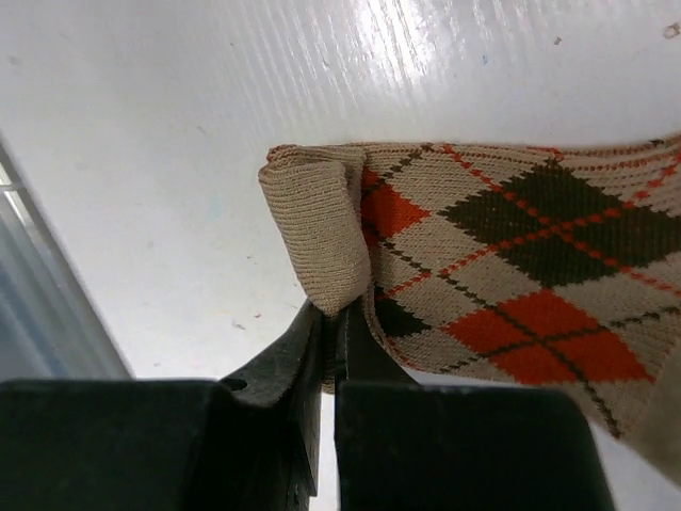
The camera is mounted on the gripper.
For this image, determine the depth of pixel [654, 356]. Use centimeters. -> 10.8 cm.
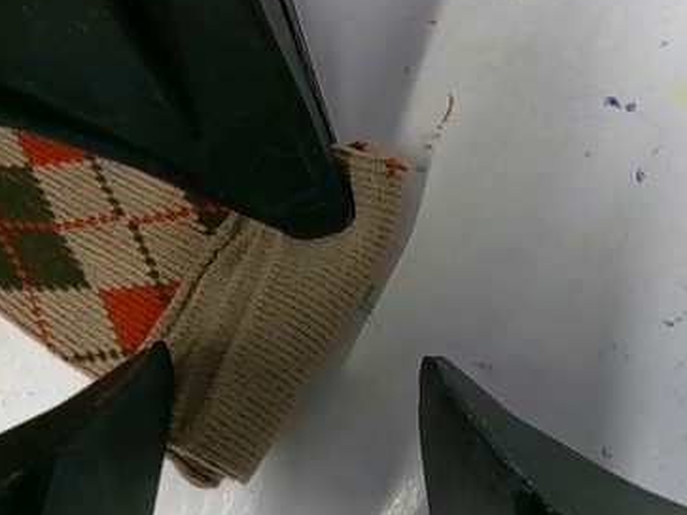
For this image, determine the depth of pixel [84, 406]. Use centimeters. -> 10.8 cm.
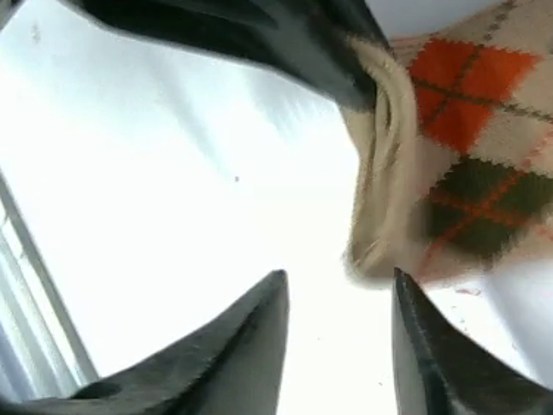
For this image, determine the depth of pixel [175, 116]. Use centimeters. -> 26.6 cm.
